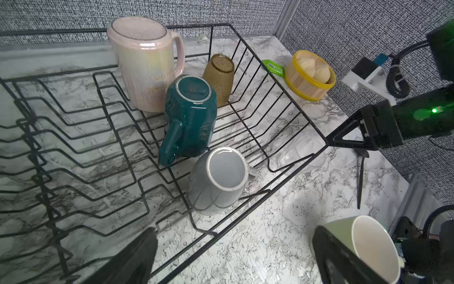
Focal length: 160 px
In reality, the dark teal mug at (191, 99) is 6.7 cm wide.
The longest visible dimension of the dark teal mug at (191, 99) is 12.1 cm.
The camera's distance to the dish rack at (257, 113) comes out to 41.5 cm.
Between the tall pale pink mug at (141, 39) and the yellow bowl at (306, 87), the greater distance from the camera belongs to the yellow bowl.
